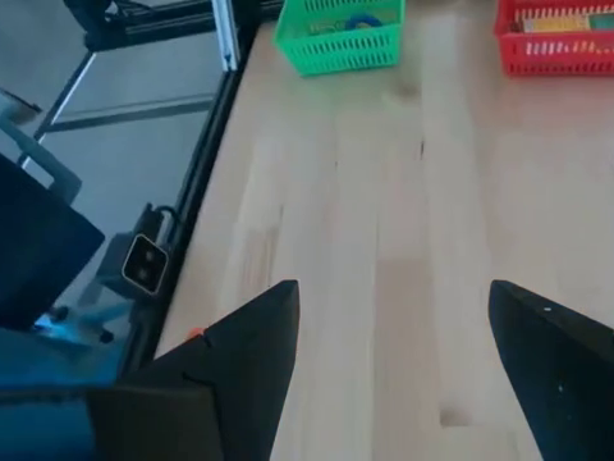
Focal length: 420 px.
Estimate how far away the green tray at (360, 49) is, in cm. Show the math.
Actual size ≈ 14.9 cm
Opposite edges: (275, 37), (401, 37)
Size in pixels = 401 − 275 = 126 px
Distance from the camera = focal length × actual size / size in pixels = 420 × 14.9 / 126 = 49.7 cm
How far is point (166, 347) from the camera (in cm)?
35.2
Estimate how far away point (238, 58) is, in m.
0.568
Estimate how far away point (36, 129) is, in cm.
212.6
